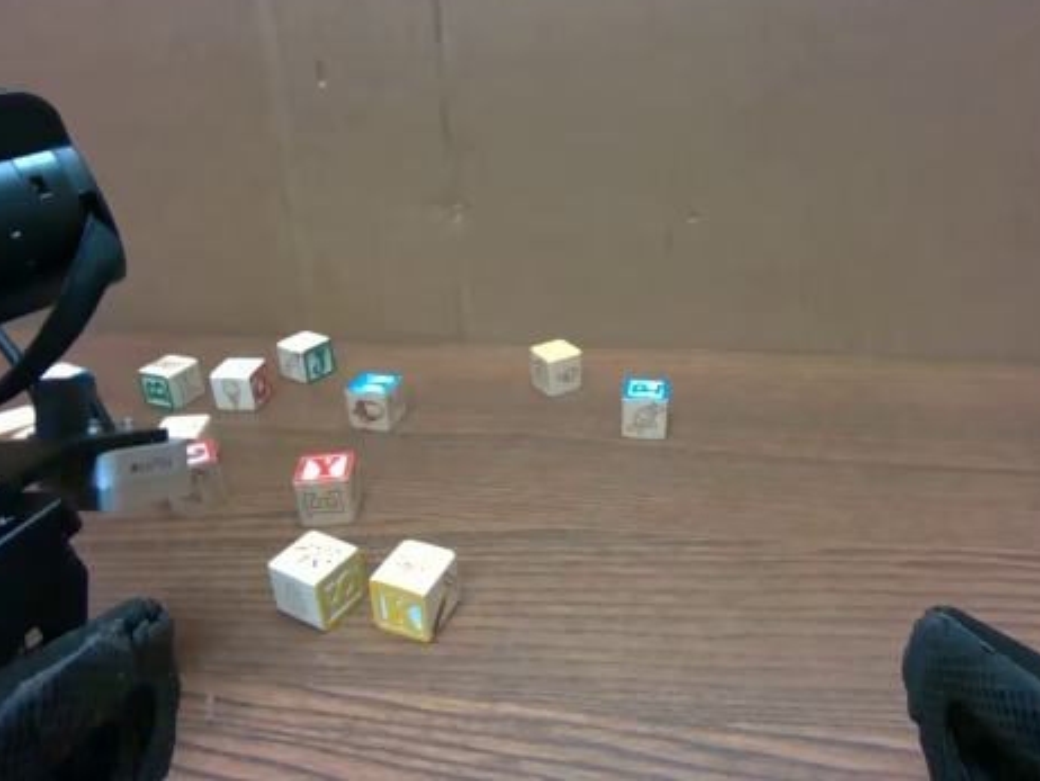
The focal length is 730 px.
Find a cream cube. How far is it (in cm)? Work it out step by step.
Pixel: (318, 570)
Edge pixels: (275, 557), (358, 598)
Size in the image = sqrt((358 - 275)^2 + (598 - 557)^2) = 93 px
True size: about 4.3 cm
Depth = focal length * true size / size in the image = 730 * 4.3 / 93 = 33.8 cm
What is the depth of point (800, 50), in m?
0.52
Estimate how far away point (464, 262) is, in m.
0.62
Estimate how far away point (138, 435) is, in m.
0.28
